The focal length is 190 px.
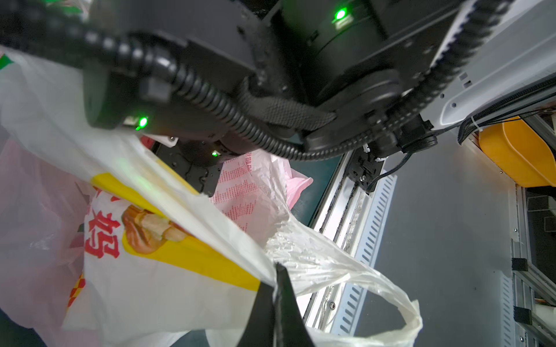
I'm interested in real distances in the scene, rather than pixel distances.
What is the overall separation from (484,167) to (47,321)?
94.8 centimetres

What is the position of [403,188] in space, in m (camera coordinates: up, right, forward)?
(-0.041, 0.286, 0.434)

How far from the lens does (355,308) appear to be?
313 millimetres

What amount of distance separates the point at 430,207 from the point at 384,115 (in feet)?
1.541

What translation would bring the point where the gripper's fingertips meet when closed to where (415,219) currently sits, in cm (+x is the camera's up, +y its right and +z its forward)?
(-5.1, 30.2, 32.3)

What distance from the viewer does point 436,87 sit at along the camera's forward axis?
0.273 ft

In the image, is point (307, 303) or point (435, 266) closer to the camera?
point (307, 303)

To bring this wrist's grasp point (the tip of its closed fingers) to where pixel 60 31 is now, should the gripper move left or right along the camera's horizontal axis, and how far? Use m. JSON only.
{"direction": "left", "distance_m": 0.051}

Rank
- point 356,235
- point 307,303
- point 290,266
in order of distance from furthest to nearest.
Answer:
point 356,235 > point 307,303 > point 290,266

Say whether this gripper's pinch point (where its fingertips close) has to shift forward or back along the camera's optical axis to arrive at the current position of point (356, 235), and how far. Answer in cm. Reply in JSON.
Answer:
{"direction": "forward", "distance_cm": 25.9}

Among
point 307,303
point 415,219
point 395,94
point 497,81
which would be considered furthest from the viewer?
point 415,219

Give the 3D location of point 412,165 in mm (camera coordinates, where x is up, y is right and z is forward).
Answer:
(7, 331, 469)

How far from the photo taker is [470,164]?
0.560 metres

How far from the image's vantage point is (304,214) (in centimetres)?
33.5

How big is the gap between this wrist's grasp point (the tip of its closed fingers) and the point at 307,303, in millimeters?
244

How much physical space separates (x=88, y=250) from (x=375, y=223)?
0.409 metres

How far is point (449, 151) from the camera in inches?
21.41

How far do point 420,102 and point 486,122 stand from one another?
656 mm

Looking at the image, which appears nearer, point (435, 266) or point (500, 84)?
point (500, 84)

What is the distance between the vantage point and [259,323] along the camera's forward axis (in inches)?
2.47

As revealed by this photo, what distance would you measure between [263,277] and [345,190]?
32.4cm

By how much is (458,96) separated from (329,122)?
0.243 meters

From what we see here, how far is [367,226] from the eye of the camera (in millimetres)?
370

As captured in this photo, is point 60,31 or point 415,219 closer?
point 60,31

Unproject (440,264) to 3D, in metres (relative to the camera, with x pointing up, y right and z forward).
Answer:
(-0.187, 0.344, 0.404)

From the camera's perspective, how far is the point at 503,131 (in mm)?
551

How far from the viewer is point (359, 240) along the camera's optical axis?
0.354 metres
